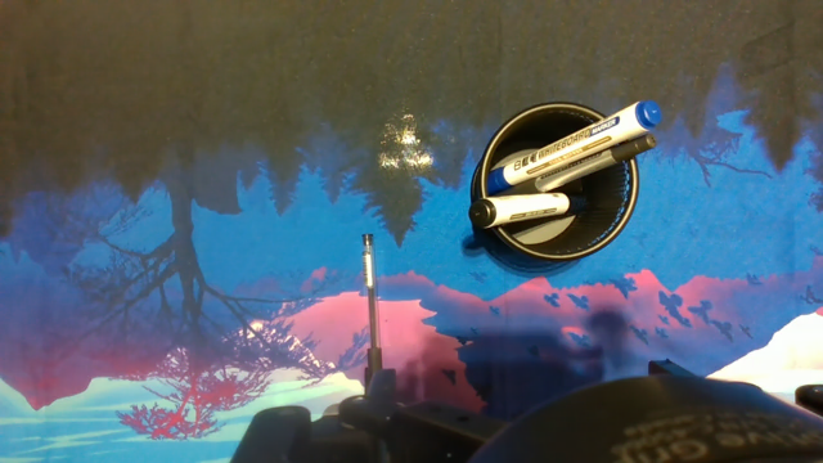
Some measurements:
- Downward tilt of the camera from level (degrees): 89 deg
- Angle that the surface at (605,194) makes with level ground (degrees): 89 deg
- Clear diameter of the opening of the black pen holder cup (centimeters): 8.4 cm
